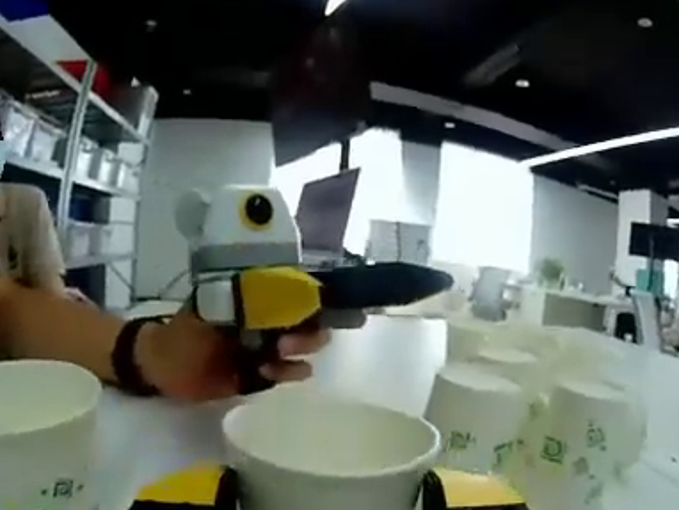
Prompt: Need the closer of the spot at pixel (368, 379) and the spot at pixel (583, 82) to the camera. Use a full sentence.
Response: Between the spot at pixel (368, 379) and the spot at pixel (583, 82), the one closer to the camera is the spot at pixel (368, 379).

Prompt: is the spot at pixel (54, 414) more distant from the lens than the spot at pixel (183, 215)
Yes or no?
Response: No

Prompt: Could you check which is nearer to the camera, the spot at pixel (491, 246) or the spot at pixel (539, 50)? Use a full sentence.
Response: For the spot at pixel (491, 246) versus the spot at pixel (539, 50), closer to the camera is the spot at pixel (539, 50).

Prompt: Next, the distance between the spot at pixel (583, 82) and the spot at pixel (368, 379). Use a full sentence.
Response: A string stretched from the spot at pixel (583, 82) to the spot at pixel (368, 379) would measure 4162mm.

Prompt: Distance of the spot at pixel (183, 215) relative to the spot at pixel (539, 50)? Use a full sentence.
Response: A string stretched from the spot at pixel (539, 50) to the spot at pixel (183, 215) would measure 3771mm.

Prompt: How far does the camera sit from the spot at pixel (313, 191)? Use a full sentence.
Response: From the viewpoint of this photo, the spot at pixel (313, 191) is 1123mm away.

